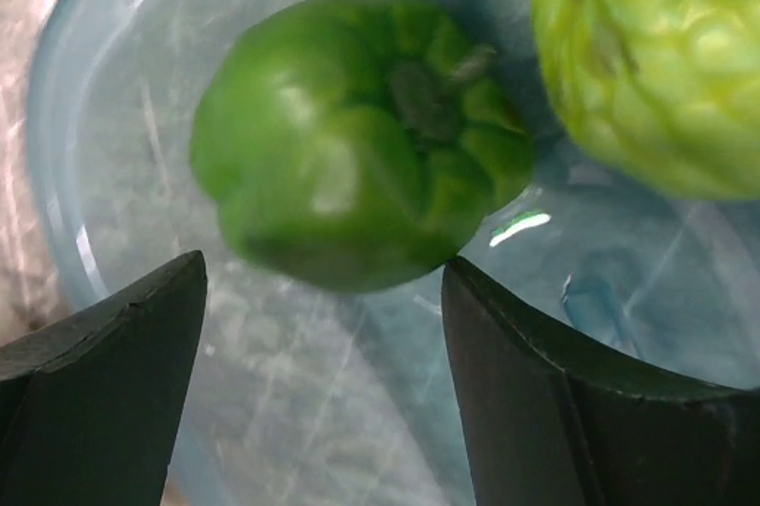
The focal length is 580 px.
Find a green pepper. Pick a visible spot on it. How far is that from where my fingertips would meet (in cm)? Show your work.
Where the fingertips would meet: pixel (319, 268), depth ≈ 14.9 cm
Green pepper: pixel (356, 144), depth ≈ 11.9 cm
Forward = object depth - fingertip depth = 11.9 - 14.9 = -3.0 cm
Right of the fingertips ≈ 0.9 cm
Down from the fingertips ≈ -2.9 cm
Distance = sqrt(forward^2 + right^2 + down^2) = sqrt((-3.0)^2 + 0.9^2 + (-2.9)^2) = 4.3 cm
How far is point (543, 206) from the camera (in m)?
0.174
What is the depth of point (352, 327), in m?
0.232
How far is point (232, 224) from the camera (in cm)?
14.4
